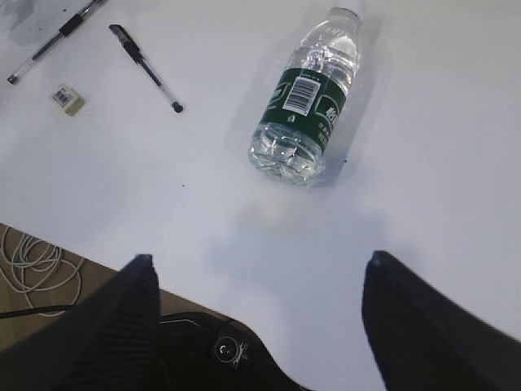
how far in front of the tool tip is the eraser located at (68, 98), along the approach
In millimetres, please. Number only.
340
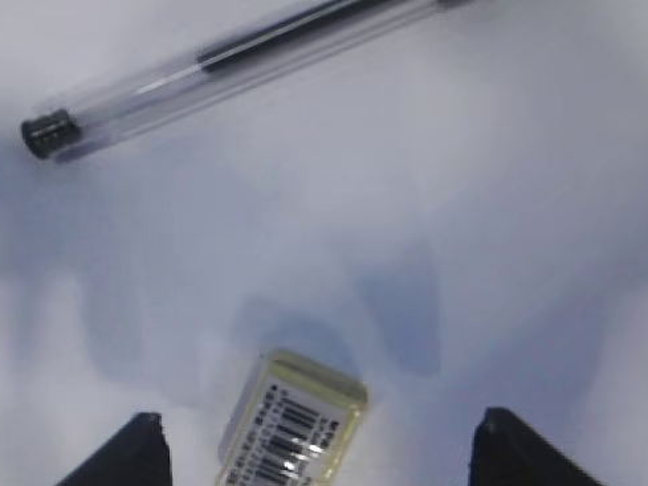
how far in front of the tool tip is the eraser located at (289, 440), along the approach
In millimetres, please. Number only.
6
